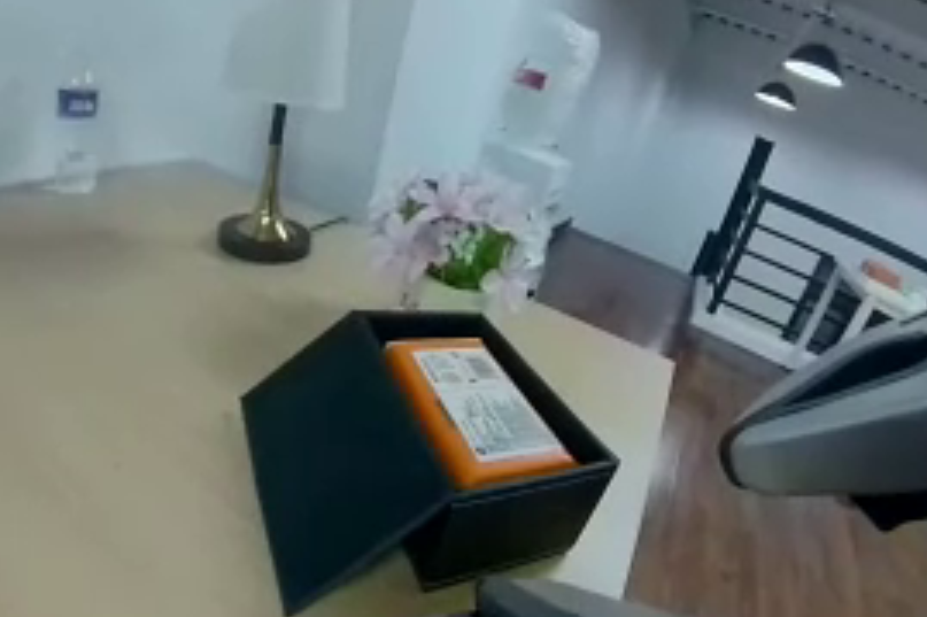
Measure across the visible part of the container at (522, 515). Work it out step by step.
Physical size ~ 22.9 cm
Edges: (252, 477), (574, 416)
Apparent size = sqrt((574 - 252)**2 + (477 - 416)**2) = 328 px
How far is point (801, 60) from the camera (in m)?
3.391
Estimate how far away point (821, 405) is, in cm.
15.7
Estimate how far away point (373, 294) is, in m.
0.653
